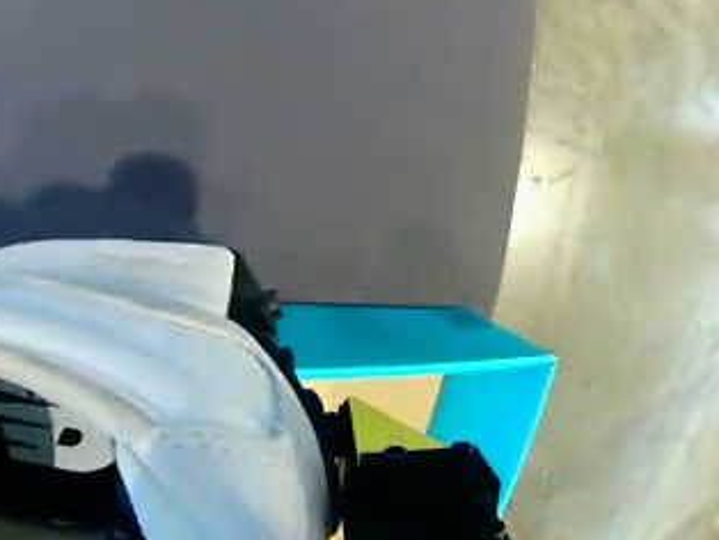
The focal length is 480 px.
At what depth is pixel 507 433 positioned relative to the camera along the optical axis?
41.9 centimetres

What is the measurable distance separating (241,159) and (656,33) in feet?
6.977

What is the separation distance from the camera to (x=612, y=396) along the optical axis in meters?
2.085

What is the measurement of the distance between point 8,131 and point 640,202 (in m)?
2.126

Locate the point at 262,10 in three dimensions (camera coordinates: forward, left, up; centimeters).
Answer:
(34.8, 7.7, 21.3)

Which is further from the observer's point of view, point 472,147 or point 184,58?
point 472,147

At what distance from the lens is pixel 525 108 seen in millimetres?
476

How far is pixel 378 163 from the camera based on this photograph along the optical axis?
42.5 cm

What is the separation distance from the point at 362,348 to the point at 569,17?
1628mm

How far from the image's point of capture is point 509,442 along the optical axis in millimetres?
416

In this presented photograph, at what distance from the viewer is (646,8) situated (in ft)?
5.251

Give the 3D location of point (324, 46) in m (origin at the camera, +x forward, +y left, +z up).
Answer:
(0.377, 0.028, 0.189)

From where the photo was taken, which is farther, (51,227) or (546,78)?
(546,78)

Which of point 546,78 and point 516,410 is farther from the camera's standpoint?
point 546,78

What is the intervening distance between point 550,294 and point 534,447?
0.723m

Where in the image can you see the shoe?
(8, 419)

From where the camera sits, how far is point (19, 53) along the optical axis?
28.0cm

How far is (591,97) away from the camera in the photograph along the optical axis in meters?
1.553
